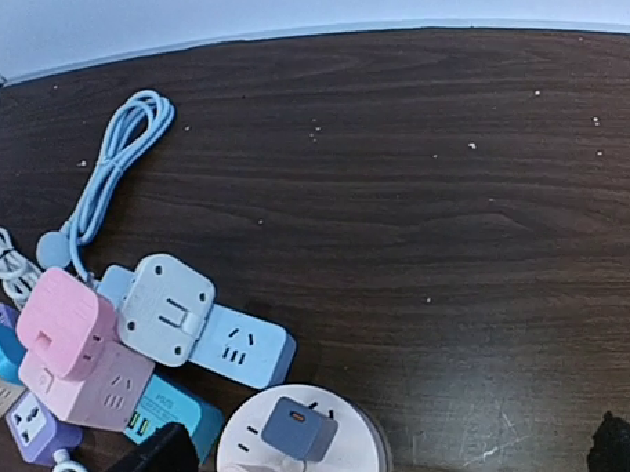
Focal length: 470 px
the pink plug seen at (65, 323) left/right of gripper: Left
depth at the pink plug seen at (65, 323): 0.219 m
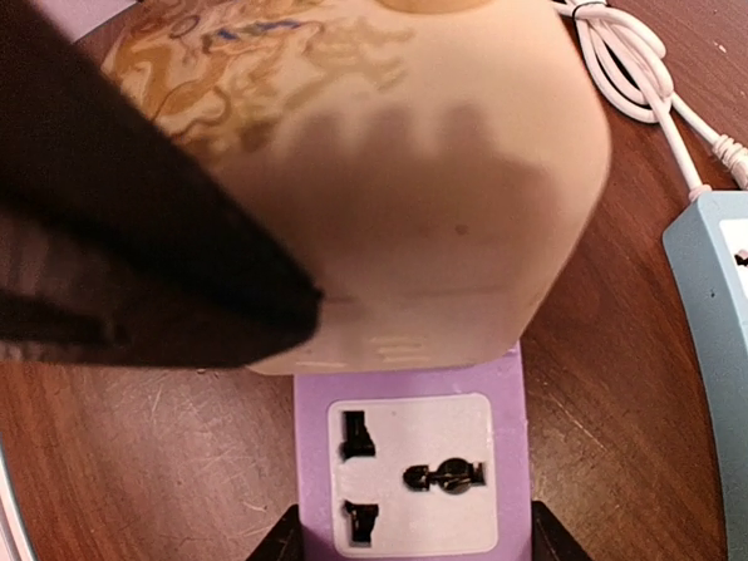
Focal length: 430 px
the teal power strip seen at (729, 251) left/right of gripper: Right
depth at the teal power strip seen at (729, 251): 0.129 m
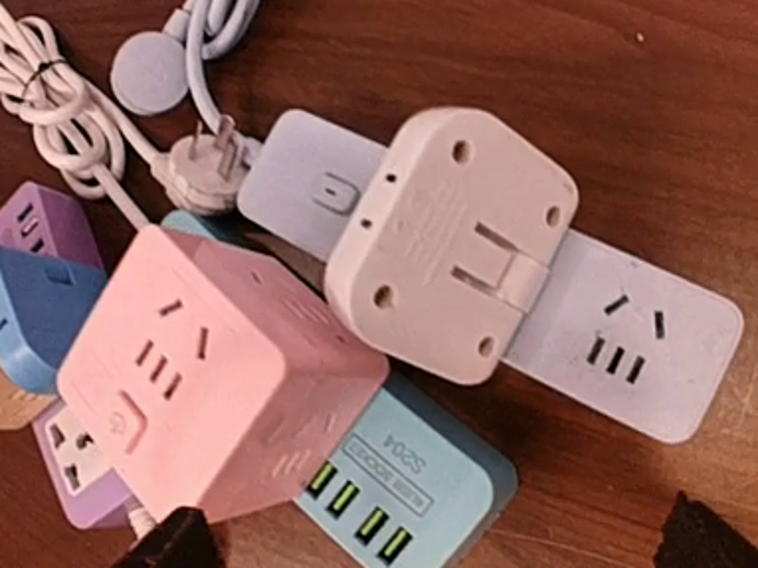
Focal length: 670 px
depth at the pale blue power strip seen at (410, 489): 0.183 m
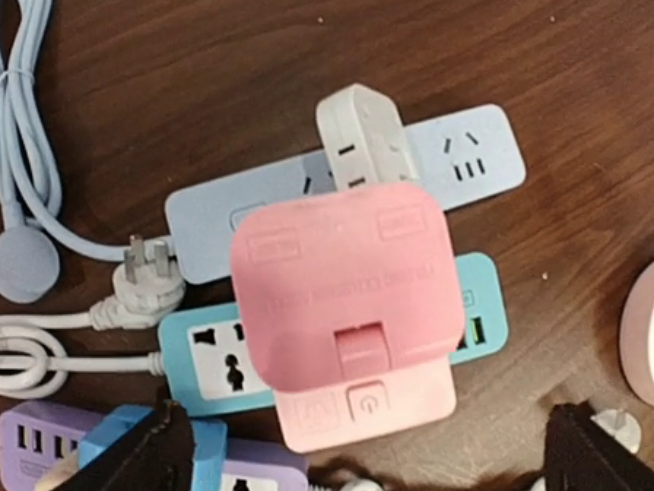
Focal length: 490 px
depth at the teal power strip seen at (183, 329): 0.200 m
